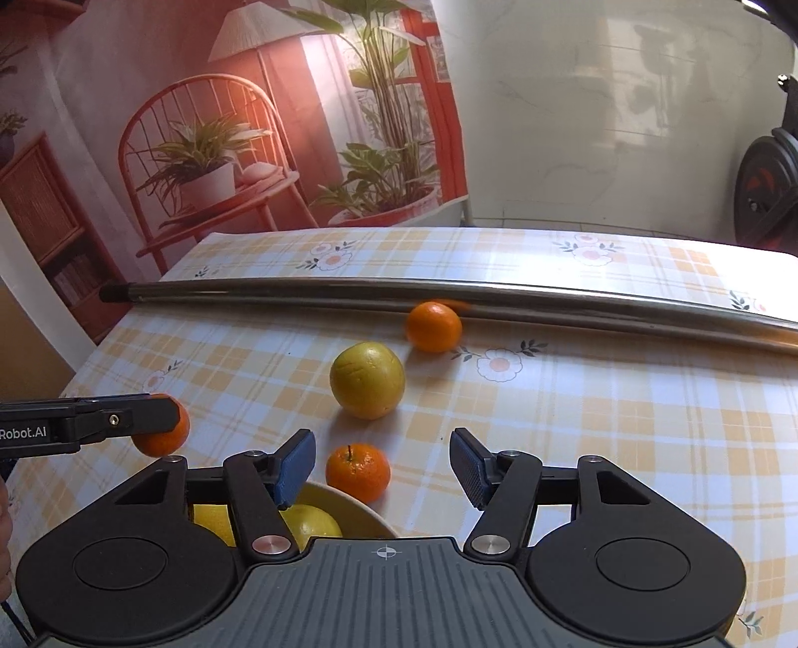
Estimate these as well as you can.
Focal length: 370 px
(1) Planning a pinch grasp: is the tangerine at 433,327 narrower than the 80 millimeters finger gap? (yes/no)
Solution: Yes
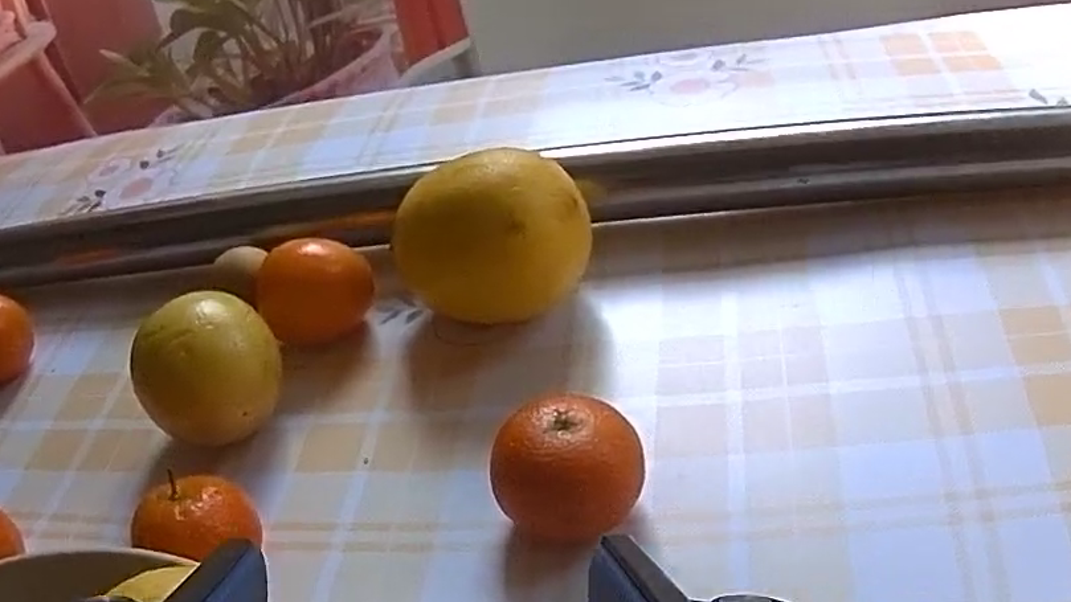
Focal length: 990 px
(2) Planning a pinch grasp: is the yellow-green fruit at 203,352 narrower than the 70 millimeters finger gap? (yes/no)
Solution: Yes
